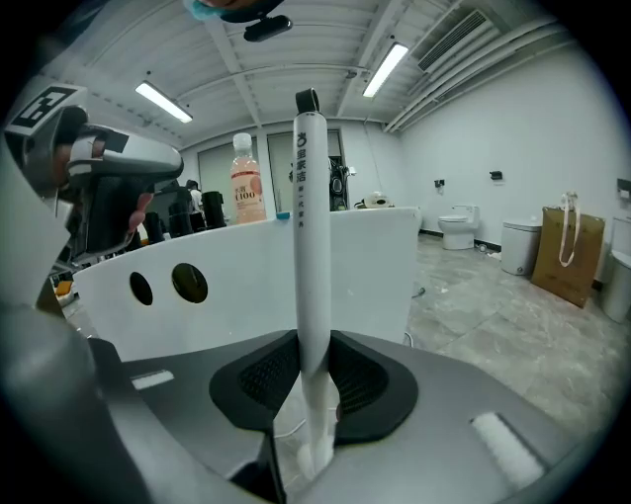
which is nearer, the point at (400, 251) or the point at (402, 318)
point at (400, 251)

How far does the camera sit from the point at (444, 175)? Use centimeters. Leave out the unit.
189.9

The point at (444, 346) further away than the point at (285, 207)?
No.

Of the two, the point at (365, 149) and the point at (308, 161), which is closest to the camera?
point at (308, 161)

